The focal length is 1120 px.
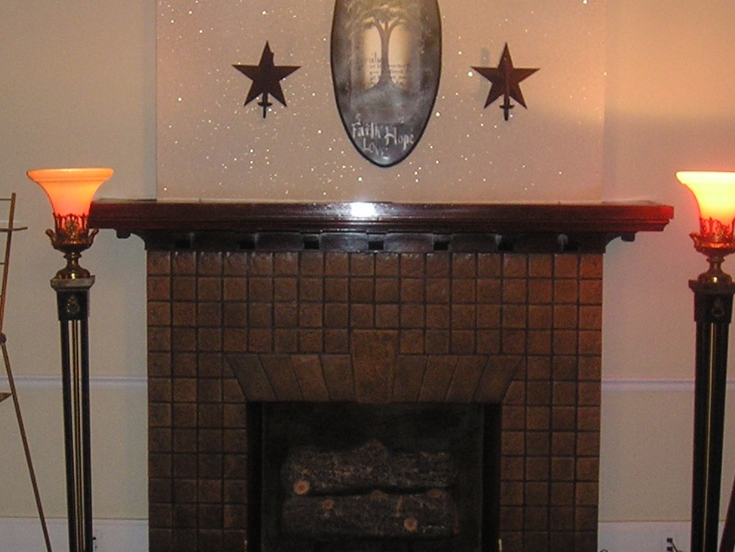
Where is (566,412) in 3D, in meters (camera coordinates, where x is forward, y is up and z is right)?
(4.53, -0.55, 0.80)

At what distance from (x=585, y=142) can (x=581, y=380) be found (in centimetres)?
95

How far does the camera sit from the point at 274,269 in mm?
4442

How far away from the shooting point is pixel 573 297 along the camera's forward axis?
14.8 feet

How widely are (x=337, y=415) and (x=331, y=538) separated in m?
0.51

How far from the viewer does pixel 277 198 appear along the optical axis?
4481 millimetres

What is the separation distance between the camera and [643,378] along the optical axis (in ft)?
15.5

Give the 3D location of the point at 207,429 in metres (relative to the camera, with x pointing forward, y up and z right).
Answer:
(4.46, -0.62, -0.64)

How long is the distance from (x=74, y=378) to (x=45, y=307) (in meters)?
0.58

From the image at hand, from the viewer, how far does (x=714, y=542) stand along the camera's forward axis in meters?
4.14

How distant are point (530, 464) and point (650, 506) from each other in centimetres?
61

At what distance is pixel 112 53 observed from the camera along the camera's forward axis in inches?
179

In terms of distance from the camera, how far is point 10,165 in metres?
4.57

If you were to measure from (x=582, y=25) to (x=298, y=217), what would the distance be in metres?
1.38

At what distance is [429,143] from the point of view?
450 centimetres

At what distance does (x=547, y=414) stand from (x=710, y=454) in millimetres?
657

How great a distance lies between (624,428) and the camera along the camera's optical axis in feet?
15.5

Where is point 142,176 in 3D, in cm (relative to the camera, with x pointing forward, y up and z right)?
(459, 41, -93)
